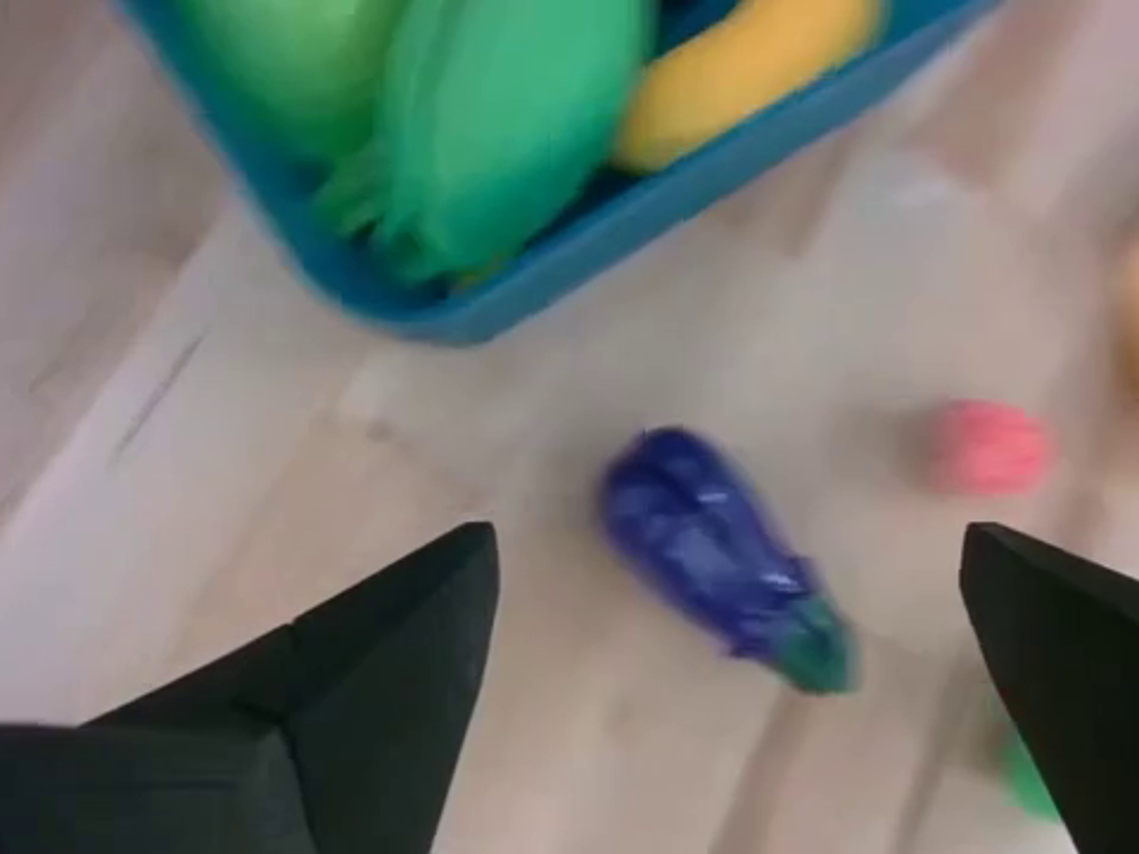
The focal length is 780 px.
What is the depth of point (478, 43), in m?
0.15
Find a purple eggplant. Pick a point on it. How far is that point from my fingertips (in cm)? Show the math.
Where the fingertips would meet: at (754, 555), depth ≈ 10.9 cm
Purple eggplant: at (713, 558), depth ≈ 17.0 cm
Ahead = object depth - fingertip depth = 17.0 - 10.9 = 6.1 cm
Right of the fingertips ≈ -0.3 cm
Down from the fingertips ≈ 1.1 cm
Straight-line distance = √(ahead² + right² + down²) = √(6.1² + (-0.3)² + 1.1²) = 6.2 cm
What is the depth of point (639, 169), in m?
0.19
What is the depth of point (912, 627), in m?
0.20
